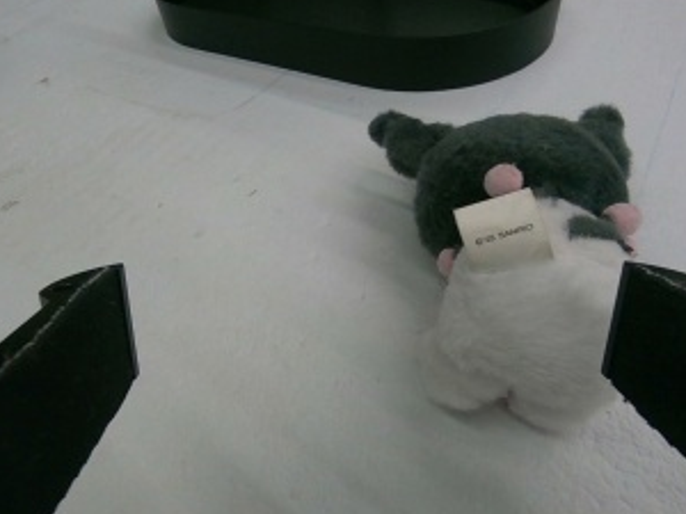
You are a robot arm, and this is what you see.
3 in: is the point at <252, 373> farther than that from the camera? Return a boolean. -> true
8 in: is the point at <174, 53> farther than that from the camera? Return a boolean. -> true
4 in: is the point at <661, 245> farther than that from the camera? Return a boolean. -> true
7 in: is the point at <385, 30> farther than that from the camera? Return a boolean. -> true
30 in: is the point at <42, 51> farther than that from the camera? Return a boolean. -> false
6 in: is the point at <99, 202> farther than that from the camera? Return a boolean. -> true
